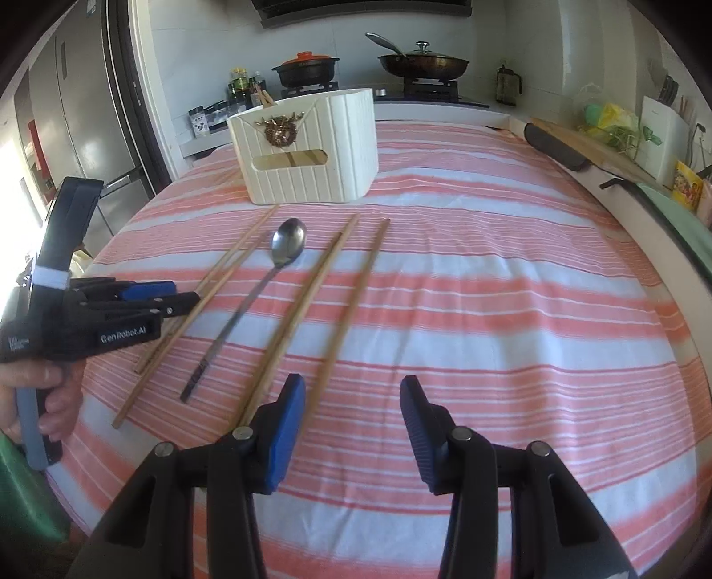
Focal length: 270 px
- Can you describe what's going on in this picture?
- Chopsticks and a metal spoon lie on a striped cloth in front of a cream-coloured holder in a kitchen, with a person's hand holding a black gripper on the left.
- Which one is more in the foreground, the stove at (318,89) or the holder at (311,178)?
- the holder
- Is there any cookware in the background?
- Yes, a pot and a pan
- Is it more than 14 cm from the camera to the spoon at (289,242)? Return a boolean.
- true
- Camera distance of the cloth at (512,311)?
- 17.0 cm
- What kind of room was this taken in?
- A kitchen
